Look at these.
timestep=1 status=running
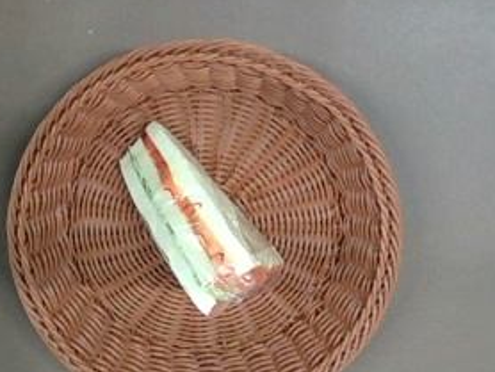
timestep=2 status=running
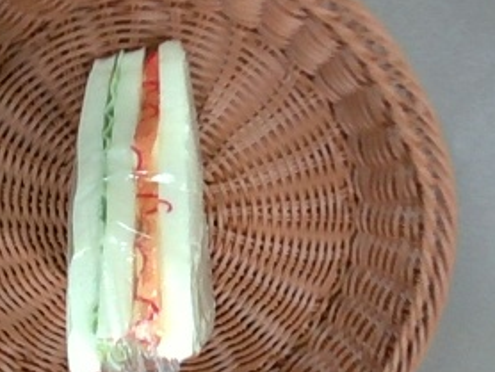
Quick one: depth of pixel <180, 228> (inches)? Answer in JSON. {"estimate_in": 10.9}
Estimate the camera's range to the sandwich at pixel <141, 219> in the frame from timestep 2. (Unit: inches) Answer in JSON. {"estimate_in": 10.8}
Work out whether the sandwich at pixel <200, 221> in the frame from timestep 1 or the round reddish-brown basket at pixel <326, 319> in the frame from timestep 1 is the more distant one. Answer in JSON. {"estimate": "round reddish-brown basket"}
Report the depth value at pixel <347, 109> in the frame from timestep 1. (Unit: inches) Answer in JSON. {"estimate_in": 19.6}
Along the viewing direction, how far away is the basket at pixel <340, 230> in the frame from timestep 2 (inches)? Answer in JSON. {"estimate_in": 14.6}
